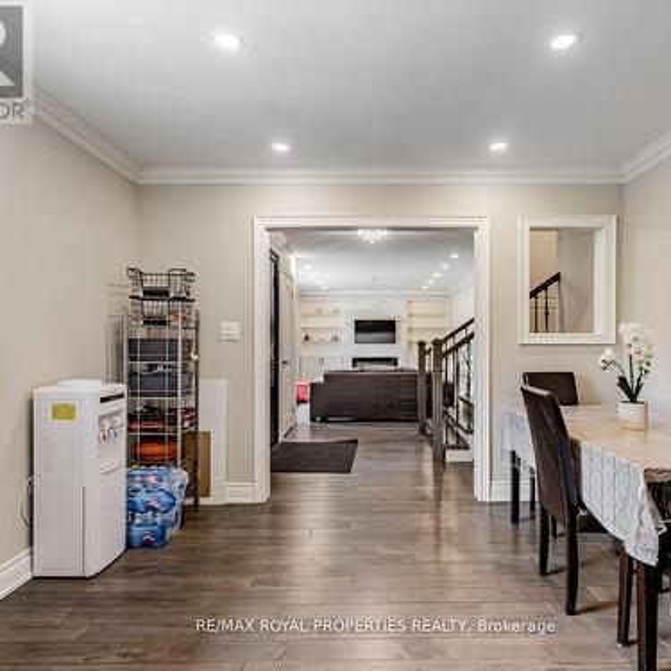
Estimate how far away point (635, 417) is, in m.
2.604
